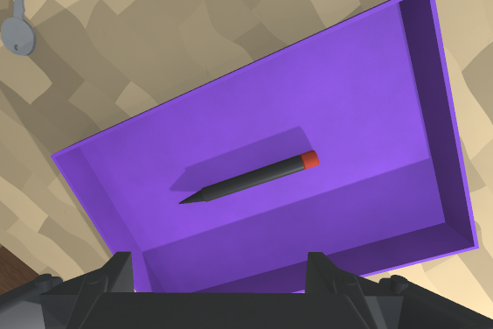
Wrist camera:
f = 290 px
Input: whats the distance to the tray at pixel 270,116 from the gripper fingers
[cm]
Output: Around 13.3 cm to the tray at pixel 270,116.
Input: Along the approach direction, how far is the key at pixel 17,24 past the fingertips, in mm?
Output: Looks like 128 mm.
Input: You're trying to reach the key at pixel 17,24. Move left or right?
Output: Easy: left.
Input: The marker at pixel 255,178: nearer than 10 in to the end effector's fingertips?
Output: yes
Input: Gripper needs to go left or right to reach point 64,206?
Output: Should be left.
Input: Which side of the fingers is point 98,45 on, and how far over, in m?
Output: From here, 0.085 m to the left.
